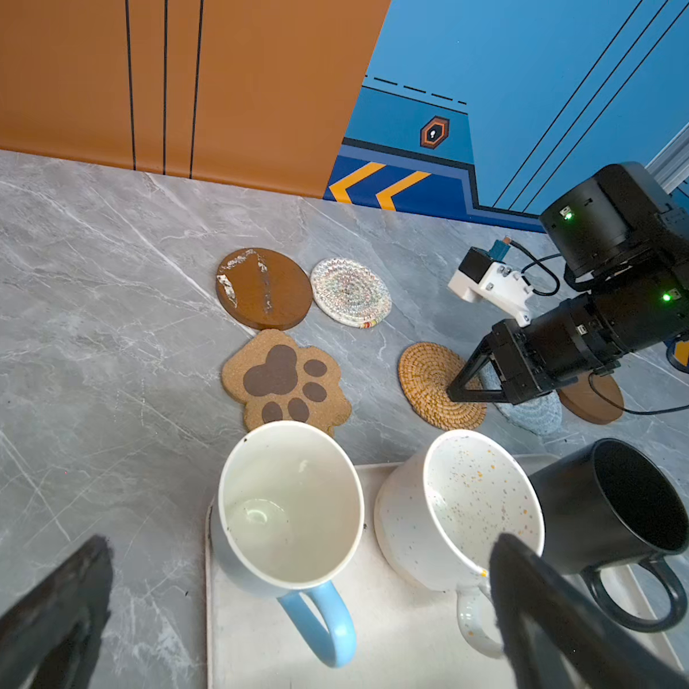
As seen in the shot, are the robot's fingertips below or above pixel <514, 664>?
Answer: above
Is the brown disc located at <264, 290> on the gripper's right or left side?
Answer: left
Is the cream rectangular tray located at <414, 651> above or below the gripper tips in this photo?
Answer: below
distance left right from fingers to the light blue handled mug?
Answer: 0.9cm to the left
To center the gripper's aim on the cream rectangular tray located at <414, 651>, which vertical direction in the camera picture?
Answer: down
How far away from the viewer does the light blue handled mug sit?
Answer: 29.7cm
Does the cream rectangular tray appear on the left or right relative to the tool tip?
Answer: right
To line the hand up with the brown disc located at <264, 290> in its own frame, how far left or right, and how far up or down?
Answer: 3.7cm to the left, then 6.1cm down
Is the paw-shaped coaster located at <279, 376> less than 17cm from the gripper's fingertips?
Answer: no
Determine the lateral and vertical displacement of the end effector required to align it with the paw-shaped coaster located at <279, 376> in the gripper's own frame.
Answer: 1.9cm to the left, then 11.2cm down
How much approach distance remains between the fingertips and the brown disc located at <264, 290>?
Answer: 34.3cm
